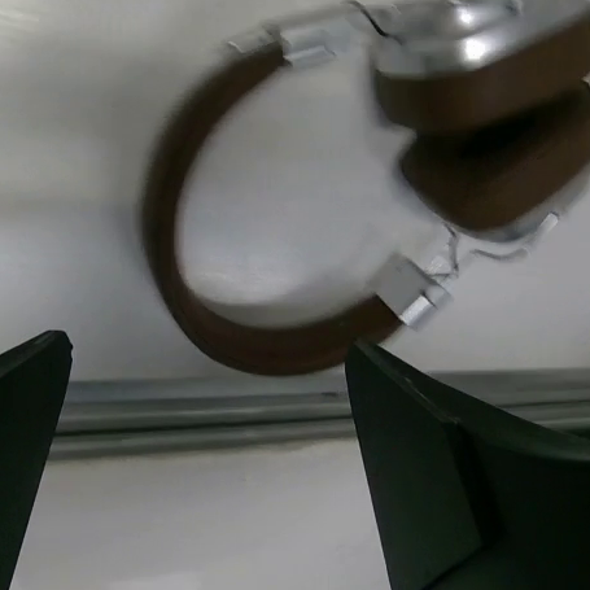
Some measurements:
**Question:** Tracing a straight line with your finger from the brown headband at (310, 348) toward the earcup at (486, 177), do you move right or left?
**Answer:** right

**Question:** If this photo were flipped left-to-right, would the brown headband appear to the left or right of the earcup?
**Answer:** right

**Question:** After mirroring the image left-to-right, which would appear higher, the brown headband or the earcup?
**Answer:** the earcup

